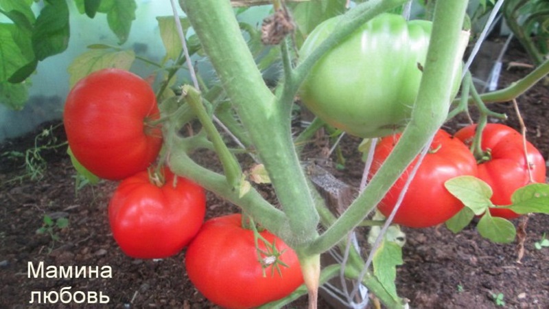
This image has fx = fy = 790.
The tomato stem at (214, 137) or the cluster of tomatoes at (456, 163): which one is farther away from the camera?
the cluster of tomatoes
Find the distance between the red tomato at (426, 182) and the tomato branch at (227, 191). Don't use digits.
seventeen centimetres
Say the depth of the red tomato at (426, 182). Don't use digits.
sixty-four centimetres
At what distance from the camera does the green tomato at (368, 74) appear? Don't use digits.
forty-seven centimetres
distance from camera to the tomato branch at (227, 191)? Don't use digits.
fifty-seven centimetres
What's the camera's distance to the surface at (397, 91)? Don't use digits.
forty-eight centimetres
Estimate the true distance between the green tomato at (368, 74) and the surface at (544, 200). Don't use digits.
twenty-two centimetres
